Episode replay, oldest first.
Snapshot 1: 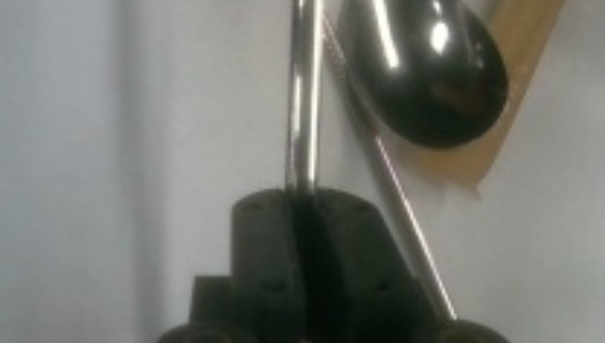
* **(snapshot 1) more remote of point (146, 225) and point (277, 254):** point (146, 225)
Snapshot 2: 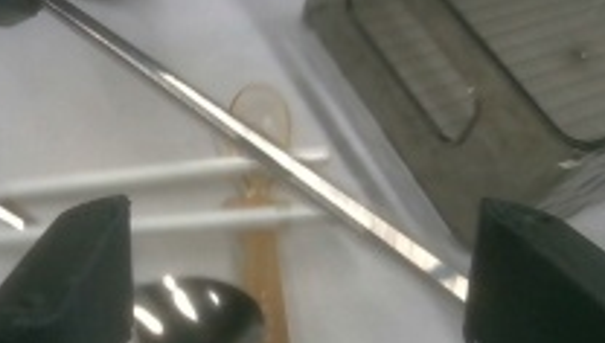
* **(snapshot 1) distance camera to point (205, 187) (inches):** 6.5
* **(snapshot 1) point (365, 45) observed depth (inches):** 6.2
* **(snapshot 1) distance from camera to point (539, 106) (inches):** 7.5
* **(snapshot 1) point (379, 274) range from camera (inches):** 3.1
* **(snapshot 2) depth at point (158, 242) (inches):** 9.3
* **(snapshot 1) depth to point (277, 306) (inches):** 2.9
